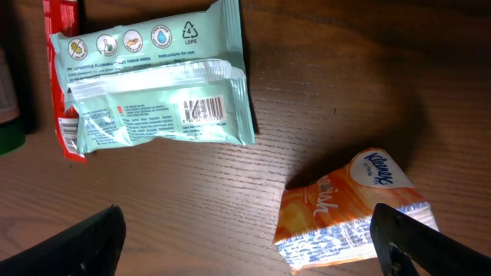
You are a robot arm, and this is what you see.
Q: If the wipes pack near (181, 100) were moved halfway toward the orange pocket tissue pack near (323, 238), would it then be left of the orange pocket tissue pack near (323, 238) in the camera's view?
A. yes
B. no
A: A
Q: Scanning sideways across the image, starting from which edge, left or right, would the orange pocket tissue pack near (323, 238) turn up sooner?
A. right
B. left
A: A
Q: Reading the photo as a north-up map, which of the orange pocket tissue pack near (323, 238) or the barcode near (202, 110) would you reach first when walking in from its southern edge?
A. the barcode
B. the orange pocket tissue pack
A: B
